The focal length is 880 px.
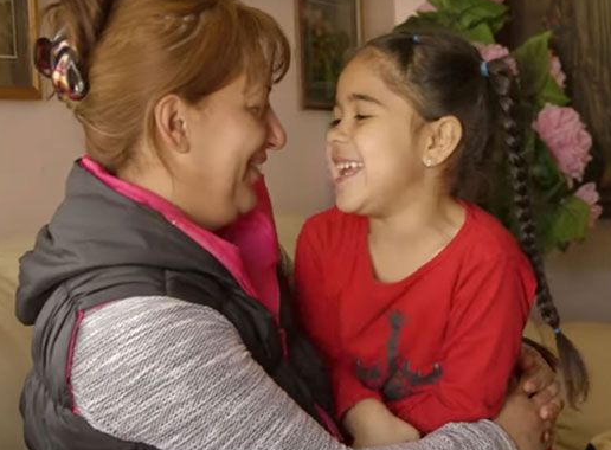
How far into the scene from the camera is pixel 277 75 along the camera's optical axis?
1.10 meters

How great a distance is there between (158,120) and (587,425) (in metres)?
1.49

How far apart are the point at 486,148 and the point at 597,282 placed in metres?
1.48

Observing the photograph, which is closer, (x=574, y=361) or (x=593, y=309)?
(x=574, y=361)

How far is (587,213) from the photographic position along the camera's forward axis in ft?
7.54

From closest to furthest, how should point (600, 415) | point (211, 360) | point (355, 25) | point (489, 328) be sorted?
point (211, 360) < point (489, 328) < point (600, 415) < point (355, 25)

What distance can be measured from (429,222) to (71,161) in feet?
2.63

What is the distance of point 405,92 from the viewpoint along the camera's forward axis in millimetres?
1344

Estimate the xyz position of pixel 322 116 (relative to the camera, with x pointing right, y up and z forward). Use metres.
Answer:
(0.05, 0.30, 2.43)

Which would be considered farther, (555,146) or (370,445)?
(555,146)

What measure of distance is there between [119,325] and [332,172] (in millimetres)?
598

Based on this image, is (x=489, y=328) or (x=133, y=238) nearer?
(x=133, y=238)

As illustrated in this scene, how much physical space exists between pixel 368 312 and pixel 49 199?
30.0 inches

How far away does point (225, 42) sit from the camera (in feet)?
3.26

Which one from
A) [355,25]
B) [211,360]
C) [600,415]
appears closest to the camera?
[211,360]

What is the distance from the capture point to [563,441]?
207 cm

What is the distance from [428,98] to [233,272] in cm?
51

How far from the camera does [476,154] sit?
142 cm

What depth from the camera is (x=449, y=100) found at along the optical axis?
1362 mm

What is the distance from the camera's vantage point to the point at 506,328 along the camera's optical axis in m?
1.23

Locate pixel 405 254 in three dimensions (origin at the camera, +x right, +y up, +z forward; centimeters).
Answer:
(15, -4, 135)

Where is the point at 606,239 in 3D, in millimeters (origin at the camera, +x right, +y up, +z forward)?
(922, -45, 2718)

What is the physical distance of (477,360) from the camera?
121 cm
